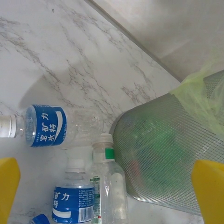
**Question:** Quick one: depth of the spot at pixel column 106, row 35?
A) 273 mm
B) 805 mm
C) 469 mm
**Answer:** C

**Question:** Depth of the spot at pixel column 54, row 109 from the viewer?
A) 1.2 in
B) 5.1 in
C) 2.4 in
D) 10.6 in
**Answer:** D

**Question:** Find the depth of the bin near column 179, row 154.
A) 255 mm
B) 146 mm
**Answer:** A

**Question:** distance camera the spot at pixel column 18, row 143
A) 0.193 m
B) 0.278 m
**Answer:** B

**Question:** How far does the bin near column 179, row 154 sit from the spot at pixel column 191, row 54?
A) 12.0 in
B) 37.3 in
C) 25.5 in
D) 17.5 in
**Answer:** D

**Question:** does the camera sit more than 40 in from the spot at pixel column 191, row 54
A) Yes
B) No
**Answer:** B

